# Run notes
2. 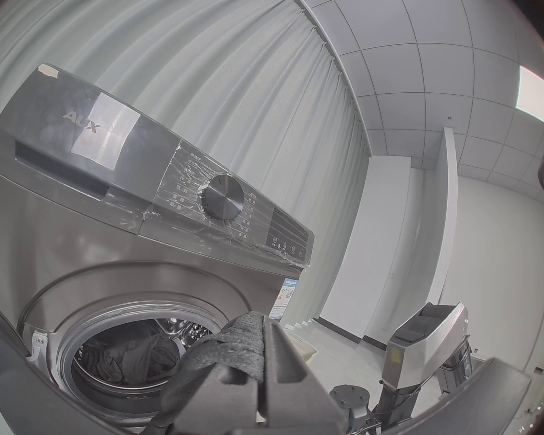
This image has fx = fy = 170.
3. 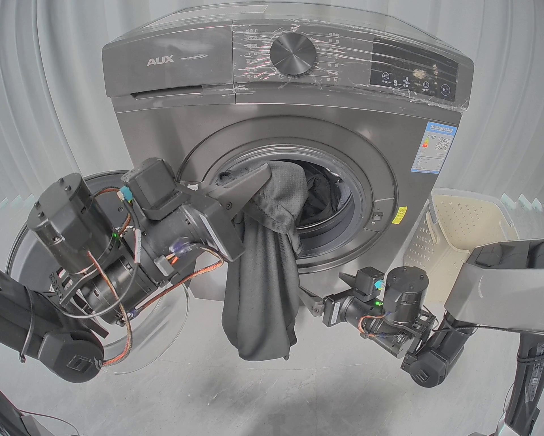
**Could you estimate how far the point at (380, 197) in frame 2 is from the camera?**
Approx. 2.489 metres

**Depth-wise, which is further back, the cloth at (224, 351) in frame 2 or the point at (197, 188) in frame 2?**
The point at (197, 188) in frame 2

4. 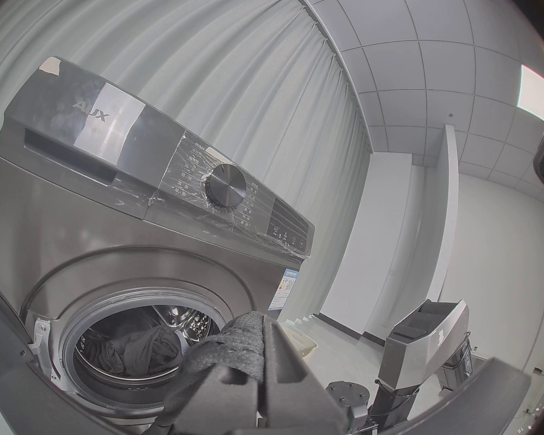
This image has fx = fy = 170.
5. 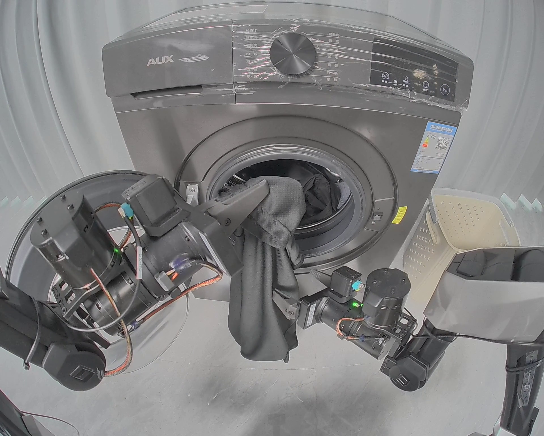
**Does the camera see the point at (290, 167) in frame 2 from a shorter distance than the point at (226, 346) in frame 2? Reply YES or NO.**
NO

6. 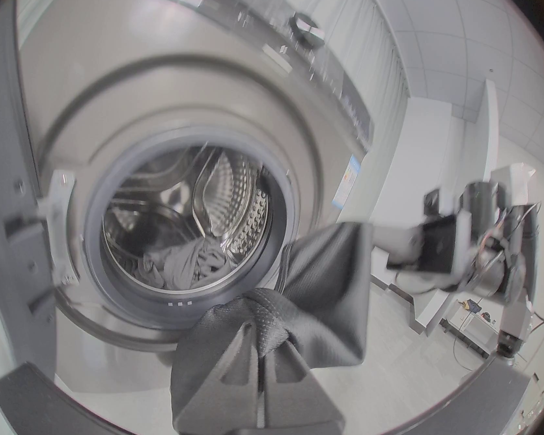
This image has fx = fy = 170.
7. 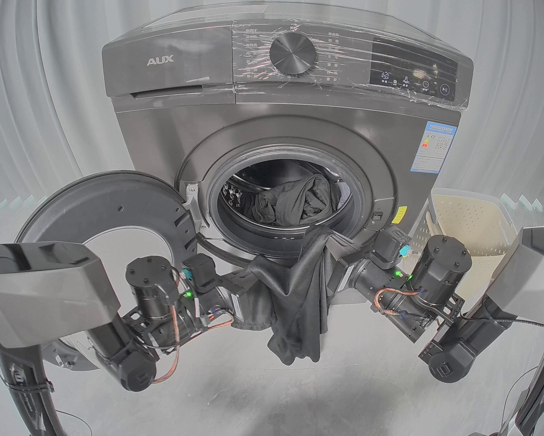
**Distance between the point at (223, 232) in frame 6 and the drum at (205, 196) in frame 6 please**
Approx. 0.144 metres

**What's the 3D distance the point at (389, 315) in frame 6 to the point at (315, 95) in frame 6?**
Approx. 1.933 metres

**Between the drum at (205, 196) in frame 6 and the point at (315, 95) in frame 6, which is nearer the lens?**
The point at (315, 95) in frame 6

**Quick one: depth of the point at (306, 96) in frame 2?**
Approx. 1.225 metres

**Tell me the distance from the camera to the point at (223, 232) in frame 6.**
Approx. 0.556 metres

